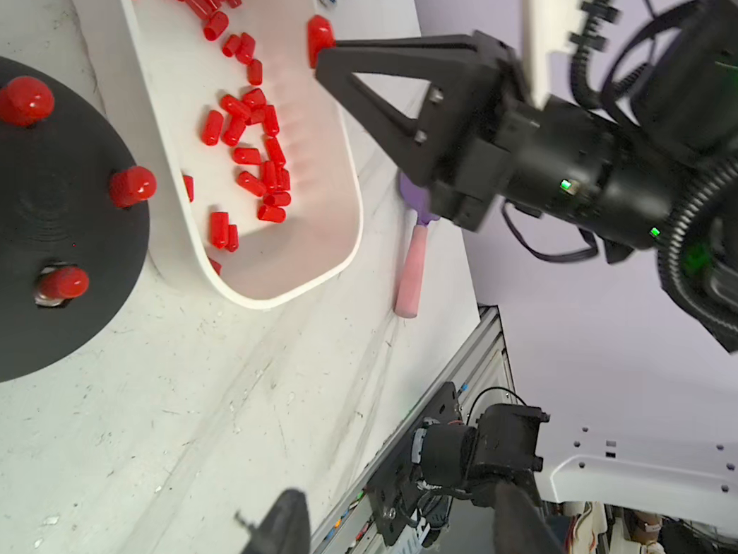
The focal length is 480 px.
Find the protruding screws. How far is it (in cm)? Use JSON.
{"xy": [22, 99], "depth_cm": 14.8}
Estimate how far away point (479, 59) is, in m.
0.23
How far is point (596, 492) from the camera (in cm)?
42.2
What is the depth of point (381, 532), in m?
0.48
